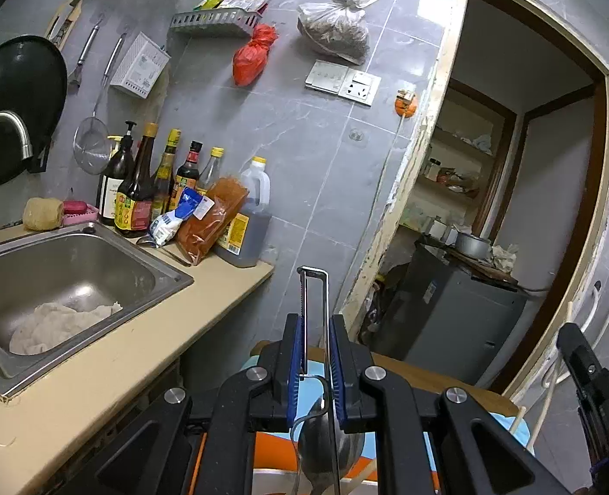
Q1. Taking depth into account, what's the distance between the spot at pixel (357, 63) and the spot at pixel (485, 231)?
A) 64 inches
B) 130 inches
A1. A)

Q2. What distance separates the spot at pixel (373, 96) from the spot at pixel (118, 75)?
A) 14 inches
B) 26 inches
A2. B)

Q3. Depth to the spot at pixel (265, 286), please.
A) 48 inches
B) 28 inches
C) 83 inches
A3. B)

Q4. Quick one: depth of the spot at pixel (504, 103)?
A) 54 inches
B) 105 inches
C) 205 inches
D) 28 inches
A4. A)

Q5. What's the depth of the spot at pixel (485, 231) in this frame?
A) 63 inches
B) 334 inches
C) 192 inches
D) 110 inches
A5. A)

